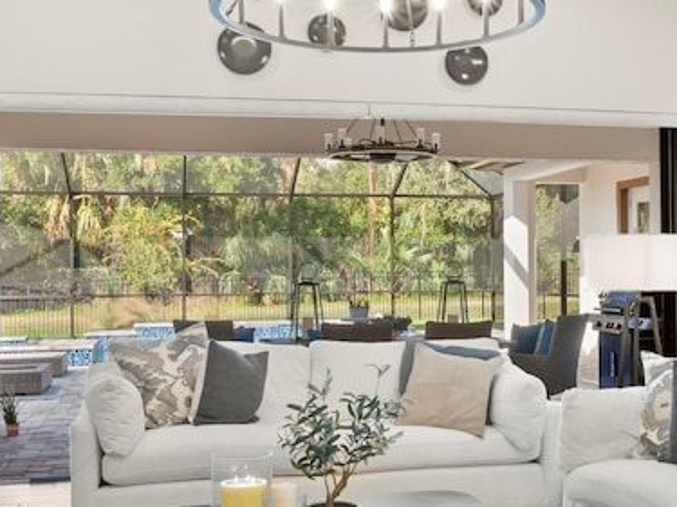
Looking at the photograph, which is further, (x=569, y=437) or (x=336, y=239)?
(x=336, y=239)

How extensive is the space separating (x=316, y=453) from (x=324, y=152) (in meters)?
6.75

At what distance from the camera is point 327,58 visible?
6007 mm

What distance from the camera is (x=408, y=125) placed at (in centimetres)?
952

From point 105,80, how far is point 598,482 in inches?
138

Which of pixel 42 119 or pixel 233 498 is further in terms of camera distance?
pixel 42 119

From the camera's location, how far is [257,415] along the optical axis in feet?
16.7

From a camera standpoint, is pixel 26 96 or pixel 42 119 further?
pixel 42 119

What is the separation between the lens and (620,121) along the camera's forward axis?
21.1 ft

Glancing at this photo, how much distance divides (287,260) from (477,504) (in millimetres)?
7825

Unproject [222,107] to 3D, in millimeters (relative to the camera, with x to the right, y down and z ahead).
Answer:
(-673, -855, 5932)

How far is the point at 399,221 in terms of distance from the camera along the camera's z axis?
12.2 metres

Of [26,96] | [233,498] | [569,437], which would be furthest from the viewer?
[26,96]

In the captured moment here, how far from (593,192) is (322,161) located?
3.61m

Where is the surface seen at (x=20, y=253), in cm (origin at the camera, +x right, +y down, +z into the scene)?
(-342, 0, 1112)

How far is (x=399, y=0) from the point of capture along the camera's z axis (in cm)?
607

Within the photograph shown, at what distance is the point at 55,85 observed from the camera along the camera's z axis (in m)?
5.72

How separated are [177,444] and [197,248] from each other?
269 inches

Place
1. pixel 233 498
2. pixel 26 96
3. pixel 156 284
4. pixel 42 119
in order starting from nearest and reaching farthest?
pixel 233 498 → pixel 26 96 → pixel 42 119 → pixel 156 284

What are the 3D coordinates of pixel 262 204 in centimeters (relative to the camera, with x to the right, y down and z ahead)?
(-86, -56, 1155)

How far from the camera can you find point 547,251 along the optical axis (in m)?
13.3

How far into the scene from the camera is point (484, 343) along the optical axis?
5.52 m

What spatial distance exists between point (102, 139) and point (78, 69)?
382 cm
